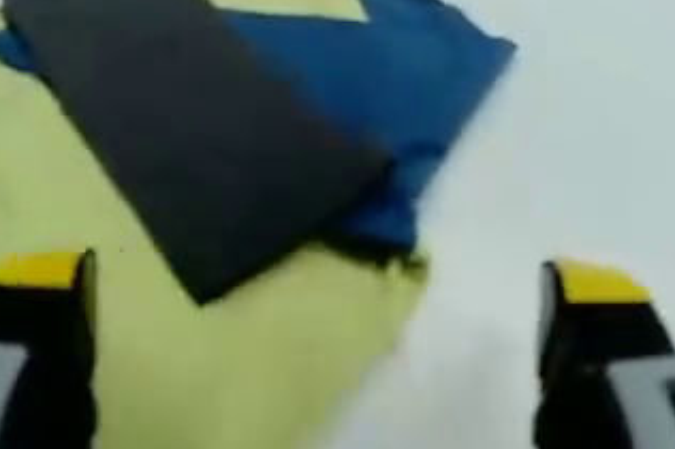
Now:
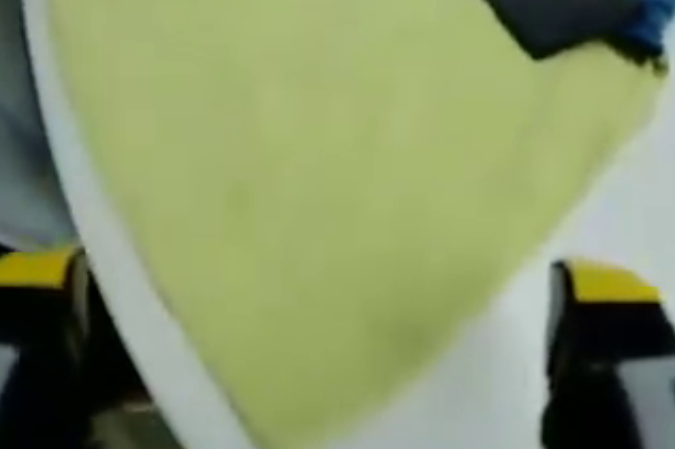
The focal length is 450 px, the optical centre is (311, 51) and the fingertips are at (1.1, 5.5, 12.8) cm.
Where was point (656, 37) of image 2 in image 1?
[406, 222]
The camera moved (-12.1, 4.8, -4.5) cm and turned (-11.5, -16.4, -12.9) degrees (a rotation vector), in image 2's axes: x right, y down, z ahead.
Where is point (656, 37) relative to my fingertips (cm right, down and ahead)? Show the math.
Match in image 1: (406, 222)
Lens distortion: too large to triangulate
Depth by eye ≈ 19.3 cm
Right of the camera ≈ 18.9 cm
Down from the camera ≈ -0.8 cm
Offset = (right, down, depth) - fingertips = (18.9, -0.8, 19.3) - (1.1, 5.5, 12.8) = (17.8, -6.3, 6.5) cm
Would closing now pinch that exact spot? no
